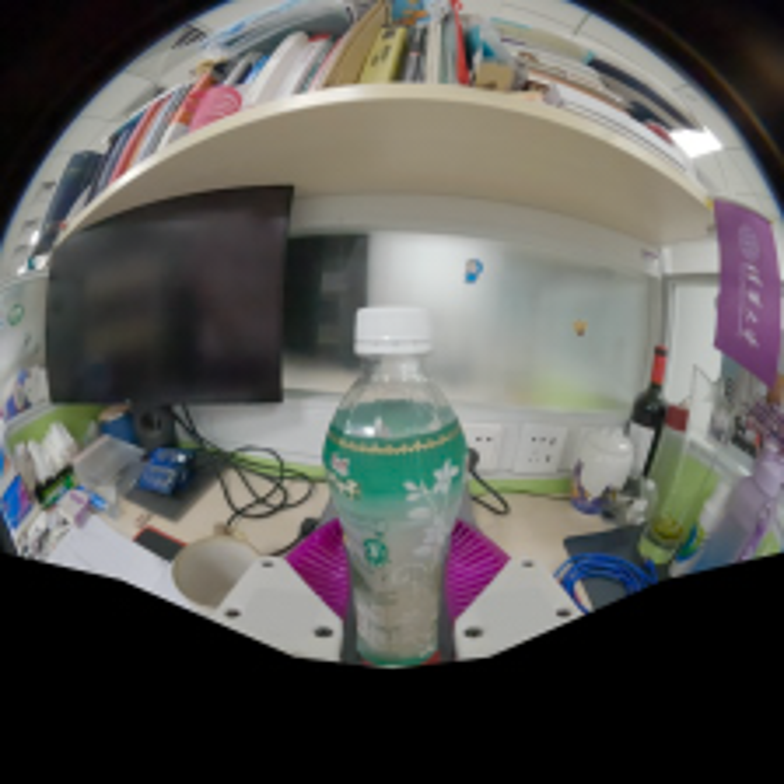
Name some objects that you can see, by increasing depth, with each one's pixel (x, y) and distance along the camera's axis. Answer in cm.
beige cup: [208, 568], 20.0 cm
white ceramic jar: [603, 467], 35.0 cm
dark wine bottle: [649, 411], 36.0 cm
black cable: [215, 456], 47.3 cm

